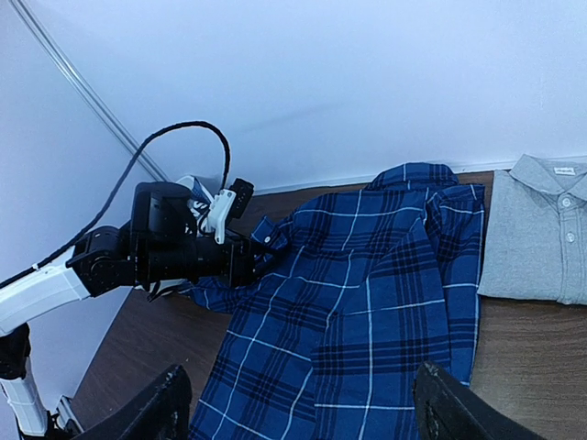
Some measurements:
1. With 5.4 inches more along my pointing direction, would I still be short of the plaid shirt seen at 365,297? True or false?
True.
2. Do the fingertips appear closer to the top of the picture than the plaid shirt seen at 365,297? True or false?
False.
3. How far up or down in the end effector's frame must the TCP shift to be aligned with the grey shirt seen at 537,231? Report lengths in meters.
Down 0.052 meters.
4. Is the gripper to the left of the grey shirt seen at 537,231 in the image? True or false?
True.
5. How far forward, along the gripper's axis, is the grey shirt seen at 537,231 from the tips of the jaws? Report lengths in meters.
0.217 meters.
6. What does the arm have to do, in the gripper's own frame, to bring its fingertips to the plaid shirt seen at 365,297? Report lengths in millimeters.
Right 84 millimeters, down 160 millimeters, forward 250 millimeters.
